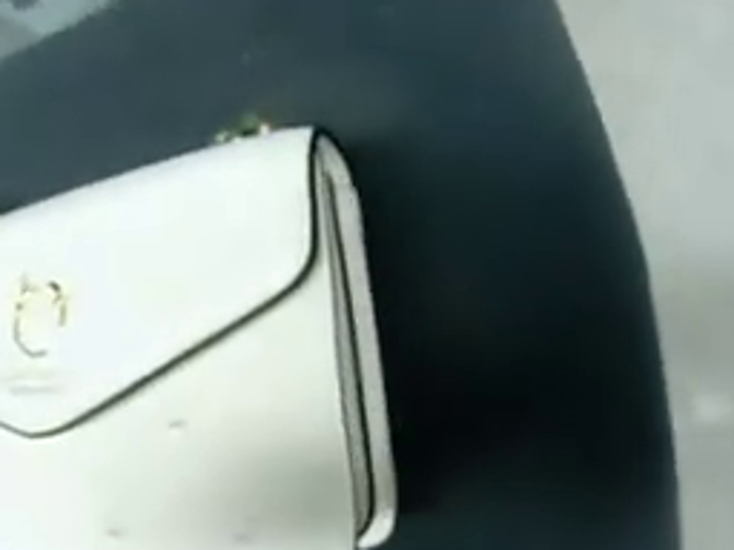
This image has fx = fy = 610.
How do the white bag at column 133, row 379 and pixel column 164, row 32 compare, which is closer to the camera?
white bag at column 133, row 379
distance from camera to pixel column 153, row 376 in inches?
6.4
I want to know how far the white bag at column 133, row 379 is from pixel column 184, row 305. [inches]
1.0
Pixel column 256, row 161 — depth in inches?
6.7
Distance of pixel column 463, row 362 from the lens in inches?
8.1
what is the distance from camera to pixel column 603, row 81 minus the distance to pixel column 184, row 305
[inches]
28.4
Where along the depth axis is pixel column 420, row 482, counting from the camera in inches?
7.9
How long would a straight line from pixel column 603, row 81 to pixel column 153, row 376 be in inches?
36.0
